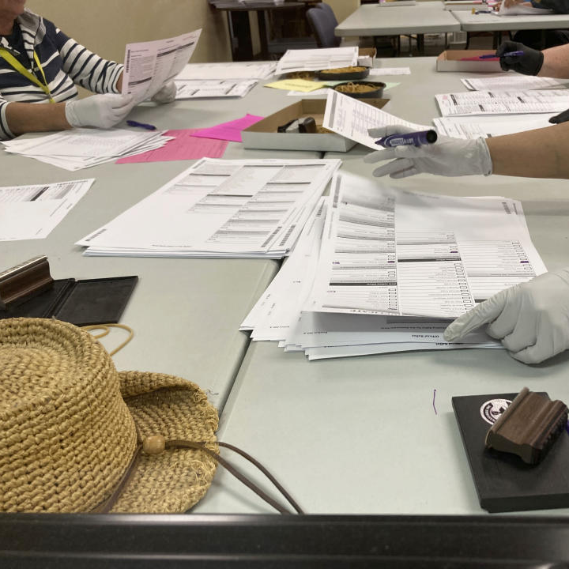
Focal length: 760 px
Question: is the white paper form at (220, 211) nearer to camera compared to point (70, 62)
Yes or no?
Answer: Yes

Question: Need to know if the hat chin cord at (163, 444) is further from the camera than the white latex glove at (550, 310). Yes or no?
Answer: No

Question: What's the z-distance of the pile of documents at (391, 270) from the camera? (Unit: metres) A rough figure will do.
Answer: Approx. 0.90 metres

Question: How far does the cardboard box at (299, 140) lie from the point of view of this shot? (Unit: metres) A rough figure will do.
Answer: Approx. 1.36 metres

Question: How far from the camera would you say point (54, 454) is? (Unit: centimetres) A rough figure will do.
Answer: Approx. 60 centimetres

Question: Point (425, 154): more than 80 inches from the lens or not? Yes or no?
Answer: No

